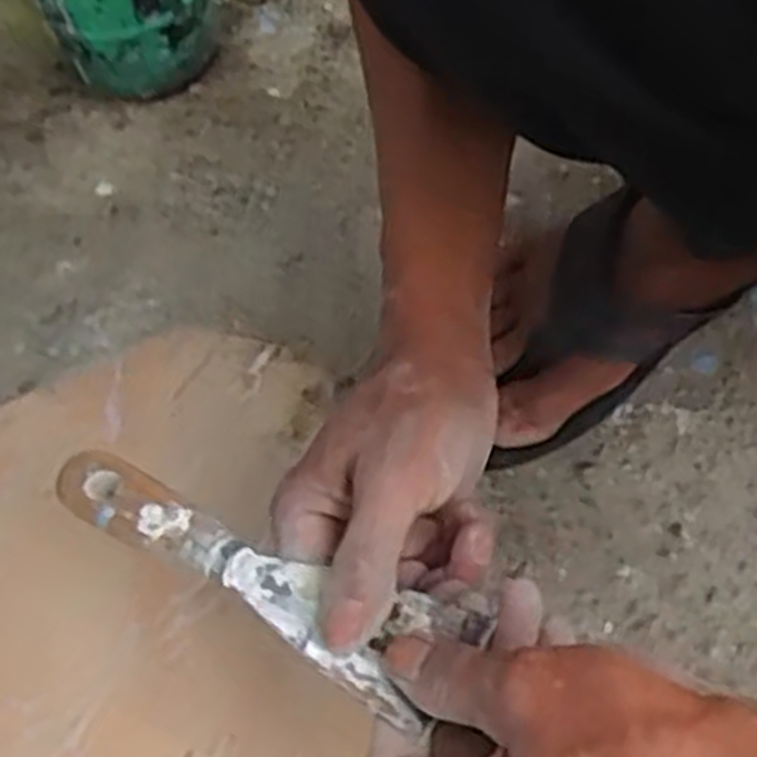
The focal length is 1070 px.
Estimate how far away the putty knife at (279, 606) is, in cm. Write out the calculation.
Edges: (86, 450), (480, 646)
Actual span across the line of sight ≈ 15.5 cm
Span in the image = sqrt((480 - 86)^2 + (646 - 450)^2) = 440 px
Distance from the camera = focal length * actual span / span in the image = 1070 * 15.5 / 440 = 37.7 cm
